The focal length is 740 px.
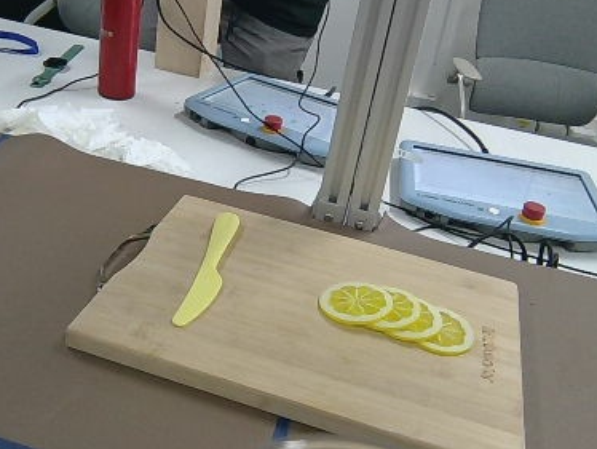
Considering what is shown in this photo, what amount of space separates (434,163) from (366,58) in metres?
0.493

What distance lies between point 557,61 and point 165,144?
1.629 meters

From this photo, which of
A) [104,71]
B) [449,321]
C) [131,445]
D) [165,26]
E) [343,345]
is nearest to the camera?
[131,445]

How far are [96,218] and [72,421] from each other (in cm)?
26.2

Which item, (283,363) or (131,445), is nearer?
(131,445)

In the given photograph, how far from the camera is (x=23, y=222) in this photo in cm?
67.4

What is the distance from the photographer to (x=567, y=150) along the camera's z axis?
134.6cm

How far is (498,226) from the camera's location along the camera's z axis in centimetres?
99.3

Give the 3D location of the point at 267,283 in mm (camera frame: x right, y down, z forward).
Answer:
(-27, 50, 625)

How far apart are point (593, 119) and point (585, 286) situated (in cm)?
177.2

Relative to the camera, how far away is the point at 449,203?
3.358 ft

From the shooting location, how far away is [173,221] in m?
0.686

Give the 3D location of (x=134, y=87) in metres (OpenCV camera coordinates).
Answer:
(-0.284, -0.238, 1.256)

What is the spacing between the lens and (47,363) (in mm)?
524

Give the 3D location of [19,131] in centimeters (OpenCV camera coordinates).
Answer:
(-40.0, -13.3, 103.4)

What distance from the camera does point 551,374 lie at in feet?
2.015

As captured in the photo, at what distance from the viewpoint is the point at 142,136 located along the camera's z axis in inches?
44.23

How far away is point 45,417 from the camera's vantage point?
0.482 metres

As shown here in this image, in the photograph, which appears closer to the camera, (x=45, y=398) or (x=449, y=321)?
(x=45, y=398)

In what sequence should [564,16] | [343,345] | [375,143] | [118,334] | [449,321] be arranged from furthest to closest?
[564,16]
[375,143]
[449,321]
[343,345]
[118,334]

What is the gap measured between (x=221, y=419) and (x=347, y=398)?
8.9cm

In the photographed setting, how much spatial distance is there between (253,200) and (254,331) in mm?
228

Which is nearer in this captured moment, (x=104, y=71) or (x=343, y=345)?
(x=343, y=345)
